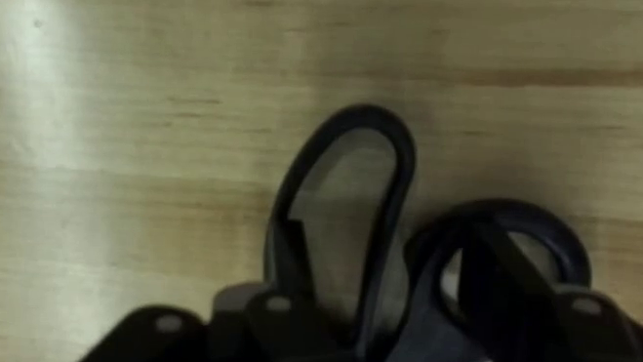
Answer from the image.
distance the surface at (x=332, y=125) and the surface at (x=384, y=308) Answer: 5 centimeters.
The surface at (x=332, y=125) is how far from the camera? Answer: 18 centimeters.
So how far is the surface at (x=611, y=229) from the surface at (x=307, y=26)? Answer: 9 centimeters.
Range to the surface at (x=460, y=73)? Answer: 17 centimeters.
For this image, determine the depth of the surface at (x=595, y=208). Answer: 18 centimeters.
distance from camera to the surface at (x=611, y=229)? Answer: 18 centimeters.
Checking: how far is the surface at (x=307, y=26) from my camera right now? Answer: 17 centimeters.
